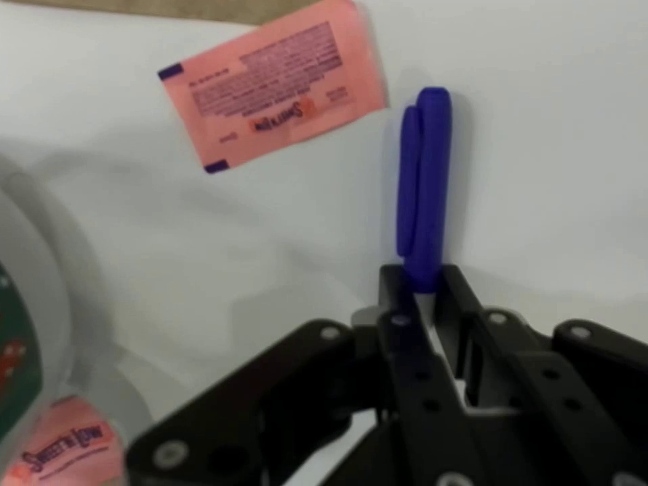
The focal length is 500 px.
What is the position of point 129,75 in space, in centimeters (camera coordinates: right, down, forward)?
(-5.9, -5.1, 15.1)

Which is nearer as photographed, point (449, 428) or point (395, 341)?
point (449, 428)

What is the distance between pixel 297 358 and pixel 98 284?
9.7 cm

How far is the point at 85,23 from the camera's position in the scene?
0.146 m

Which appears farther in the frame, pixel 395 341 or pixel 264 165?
pixel 264 165

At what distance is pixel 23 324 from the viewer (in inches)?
4.89

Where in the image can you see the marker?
(431, 183)

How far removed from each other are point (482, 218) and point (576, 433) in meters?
0.096

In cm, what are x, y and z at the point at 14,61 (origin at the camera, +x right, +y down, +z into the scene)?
(-9.3, -5.5, 15.0)

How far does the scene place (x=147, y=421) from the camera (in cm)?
16.0

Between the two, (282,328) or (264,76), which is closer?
(264,76)

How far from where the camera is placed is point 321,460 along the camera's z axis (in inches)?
7.76

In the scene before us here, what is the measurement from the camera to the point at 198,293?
0.174 meters

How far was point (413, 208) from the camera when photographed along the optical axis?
15.2 centimetres

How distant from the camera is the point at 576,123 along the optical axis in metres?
0.156

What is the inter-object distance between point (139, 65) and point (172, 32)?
1.4cm

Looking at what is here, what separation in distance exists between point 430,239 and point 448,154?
0.026m

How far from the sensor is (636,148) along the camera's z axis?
15.8cm
